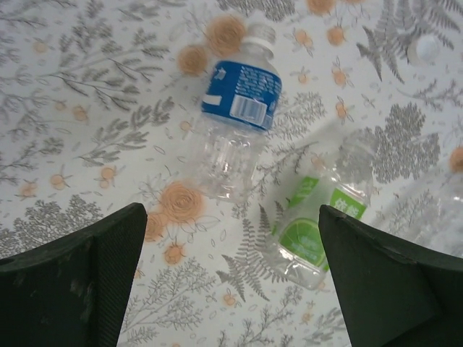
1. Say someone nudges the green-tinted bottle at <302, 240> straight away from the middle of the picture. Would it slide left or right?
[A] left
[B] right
[B] right
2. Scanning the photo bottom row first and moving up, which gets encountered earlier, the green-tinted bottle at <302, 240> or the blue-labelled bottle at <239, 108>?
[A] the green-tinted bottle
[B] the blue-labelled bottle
[A] the green-tinted bottle
